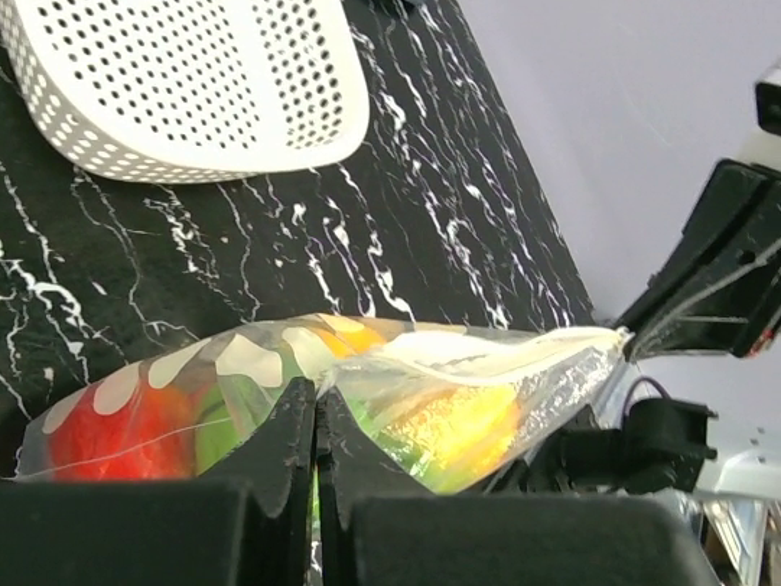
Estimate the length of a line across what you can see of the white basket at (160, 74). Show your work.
Physical size ≈ 23.2 cm
Edges: (16, 75), (361, 75)
Apparent size = 361 − 16 = 345 px
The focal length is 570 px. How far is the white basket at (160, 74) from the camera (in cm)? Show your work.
Depth = focal length × physical size ÷ apparent size = 570 × 23.2 ÷ 345 = 38.3 cm
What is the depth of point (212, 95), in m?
0.428
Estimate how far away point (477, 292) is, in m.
0.617
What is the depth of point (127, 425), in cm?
24.1
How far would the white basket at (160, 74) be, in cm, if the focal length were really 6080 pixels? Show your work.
Depth = focal length × physical size ÷ apparent size = 6080 × 23.2 ÷ 345 = 408.9 cm
